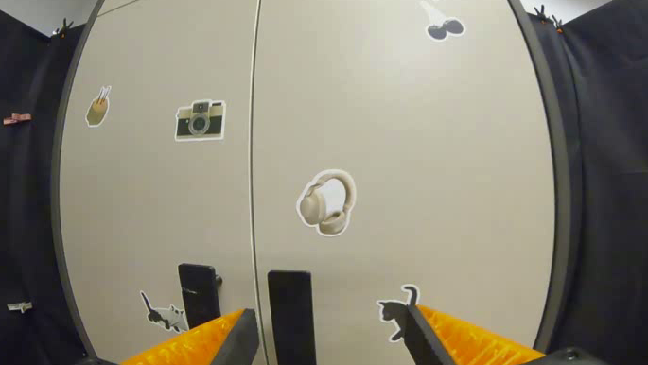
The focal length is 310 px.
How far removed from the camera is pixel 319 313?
0.219 metres

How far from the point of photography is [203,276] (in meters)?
0.200

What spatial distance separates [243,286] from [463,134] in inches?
8.67

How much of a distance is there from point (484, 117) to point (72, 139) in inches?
16.77

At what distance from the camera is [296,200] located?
0.737 ft

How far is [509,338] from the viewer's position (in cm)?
19.9

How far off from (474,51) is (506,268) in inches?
8.14

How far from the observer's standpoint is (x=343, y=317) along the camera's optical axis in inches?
8.55

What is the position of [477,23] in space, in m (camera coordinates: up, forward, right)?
(0.164, 0.214, 0.140)

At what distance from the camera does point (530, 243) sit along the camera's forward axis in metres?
0.202

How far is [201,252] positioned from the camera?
0.757ft

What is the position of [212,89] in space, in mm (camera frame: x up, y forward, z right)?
(90, 237, -96)

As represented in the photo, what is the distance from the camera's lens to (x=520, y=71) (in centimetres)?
20.8

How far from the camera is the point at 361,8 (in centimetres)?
22.7

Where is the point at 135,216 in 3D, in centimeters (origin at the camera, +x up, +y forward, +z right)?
(-3.6, 23.9, -17.3)

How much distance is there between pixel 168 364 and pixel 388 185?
187 mm

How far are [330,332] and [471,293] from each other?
0.388 feet

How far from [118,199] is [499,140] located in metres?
0.341
